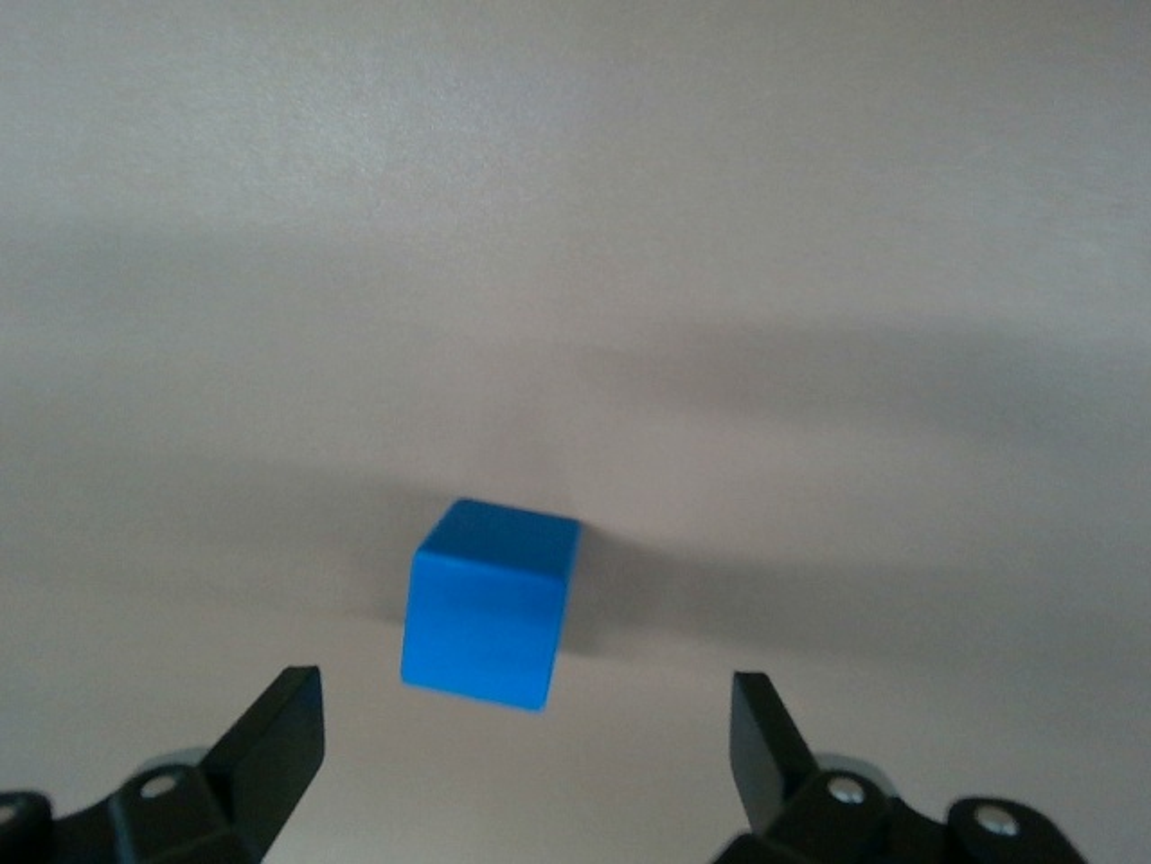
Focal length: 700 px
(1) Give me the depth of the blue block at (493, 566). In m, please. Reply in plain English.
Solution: The blue block at (493, 566) lies at roughly 0.207 meters from the camera.
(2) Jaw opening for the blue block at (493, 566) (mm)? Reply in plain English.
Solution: From the image, the width of the blue block at (493, 566) is estimated at 46 millimeters.
